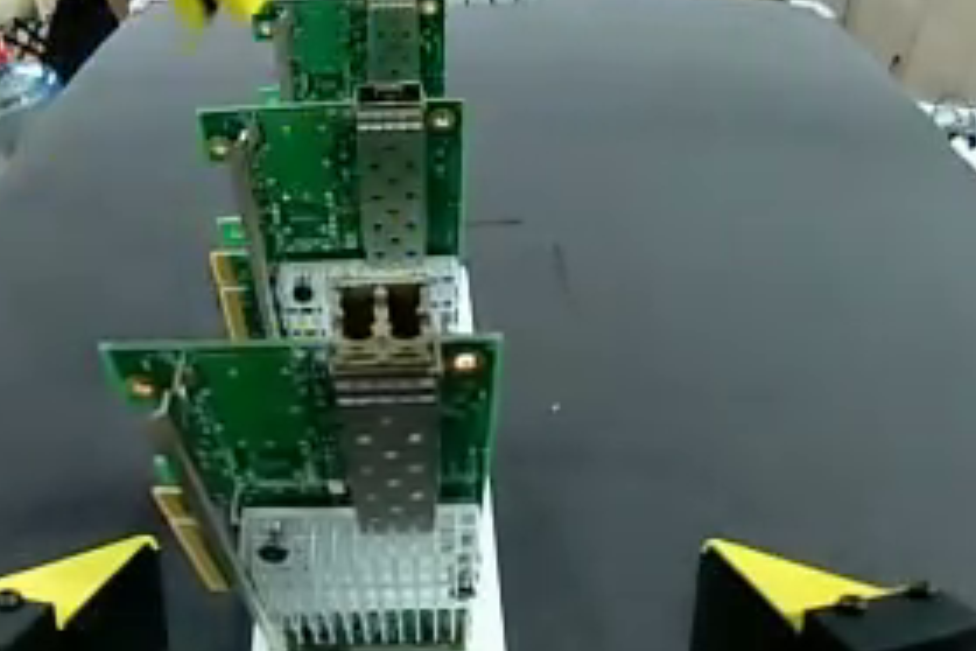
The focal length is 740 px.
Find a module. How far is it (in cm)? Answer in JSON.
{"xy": [302, 477], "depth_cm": 13.4}
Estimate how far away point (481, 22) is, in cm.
58.0
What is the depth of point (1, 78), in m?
1.38
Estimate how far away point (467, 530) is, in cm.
14.5
